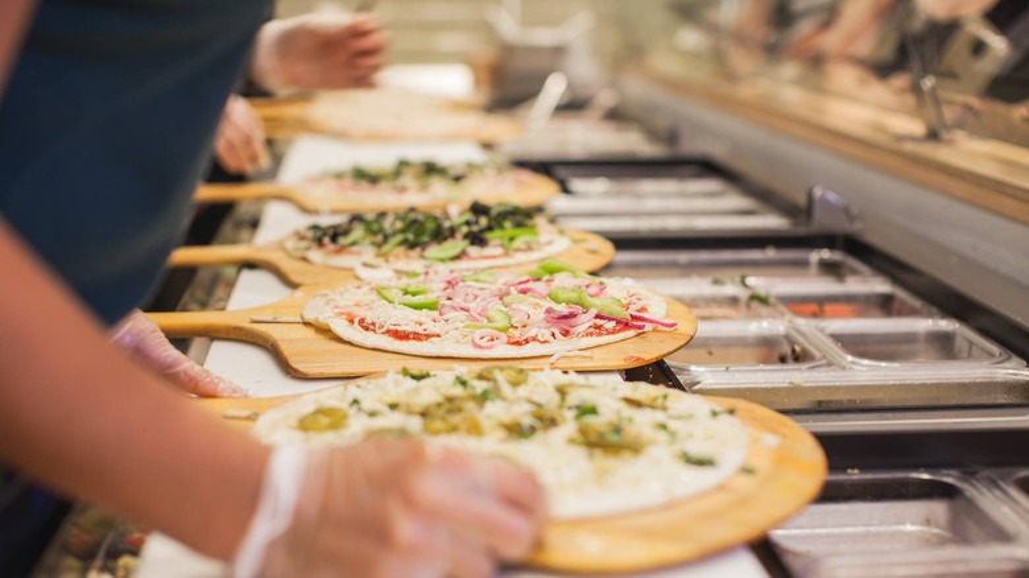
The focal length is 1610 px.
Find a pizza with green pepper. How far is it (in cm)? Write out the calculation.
Location: (490, 313)
Edges: (302, 316), (664, 310)
Span in the image = sqrt((664 - 302)^2 + (316 - 310)^2) = 362 px
Physical span ≈ 27.8 cm
Depth = focal length * physical span / span in the image = 1610 * 27.8 / 362 = 123.6 cm
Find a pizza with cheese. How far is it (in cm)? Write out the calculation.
Location: (538, 430)
Edges: (261, 415), (744, 454)
Span in the image = sqrt((744 - 261)^2 + (454 - 415)^2) = 485 px
Physical span ≈ 30.1 cm
Depth = focal length * physical span / span in the image = 1610 * 30.1 / 485 = 99.9 cm
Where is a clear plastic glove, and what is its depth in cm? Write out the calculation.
Location: (168, 358)
Edges: (118, 323), (244, 396)
Span in the image = sqrt((244 - 118)^2 + (396 - 323)^2) = 146 px
Physical span ≈ 10.0 cm
Depth = focal length * physical span / span in the image = 1610 * 10.0 / 146 = 110.3 cm
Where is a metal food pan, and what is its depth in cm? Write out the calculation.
Location: (739, 265)
Edges: (604, 268), (871, 271)
Span in the image = sqrt((871 - 604)^2 + (271 - 268)^2) = 267 px
Physical span ≈ 25.6 cm
Depth = focal length * physical span / span in the image = 1610 * 25.6 / 267 = 154.4 cm
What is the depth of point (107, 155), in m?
0.913
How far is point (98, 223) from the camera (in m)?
0.916
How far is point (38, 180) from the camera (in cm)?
88.6
